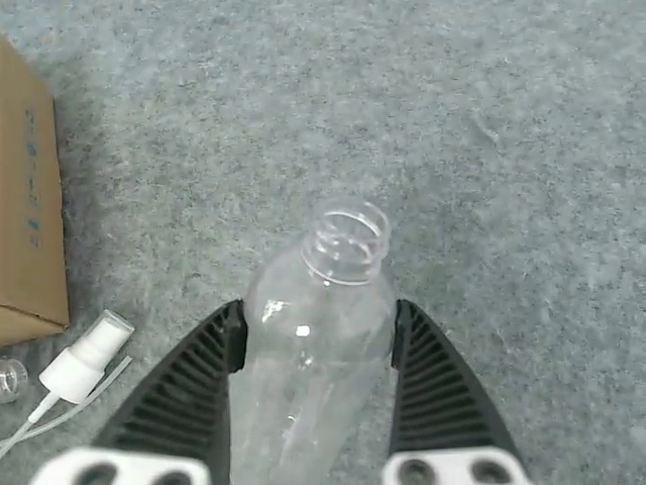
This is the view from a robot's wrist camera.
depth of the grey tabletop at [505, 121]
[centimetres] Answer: Somewhere near 28.4 centimetres.
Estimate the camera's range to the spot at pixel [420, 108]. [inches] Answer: I'd say 11.4 inches.
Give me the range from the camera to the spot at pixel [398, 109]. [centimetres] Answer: Somewhere near 28.9 centimetres.
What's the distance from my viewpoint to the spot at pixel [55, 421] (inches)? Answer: Around 8.9 inches.
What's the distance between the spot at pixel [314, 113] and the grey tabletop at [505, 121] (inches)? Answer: approx 4.7 inches
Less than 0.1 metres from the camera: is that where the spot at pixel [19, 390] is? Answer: nope
